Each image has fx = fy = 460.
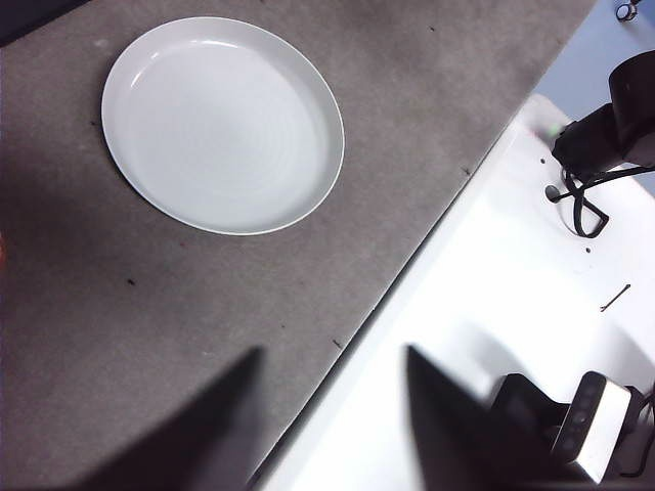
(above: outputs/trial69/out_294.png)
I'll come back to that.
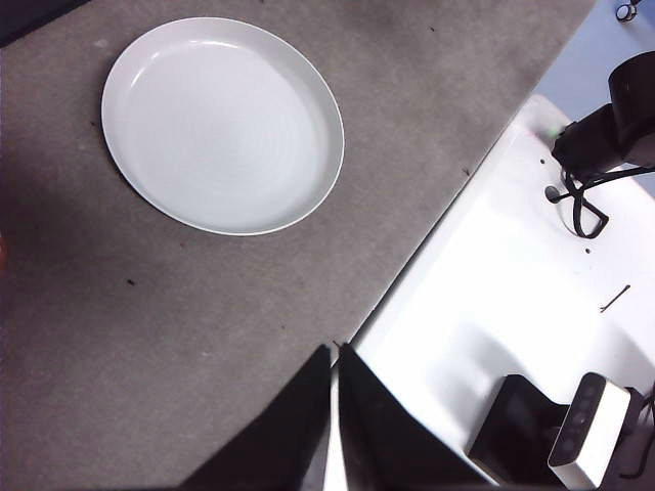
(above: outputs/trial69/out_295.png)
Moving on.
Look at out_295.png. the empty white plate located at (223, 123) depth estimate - 38.0 cm
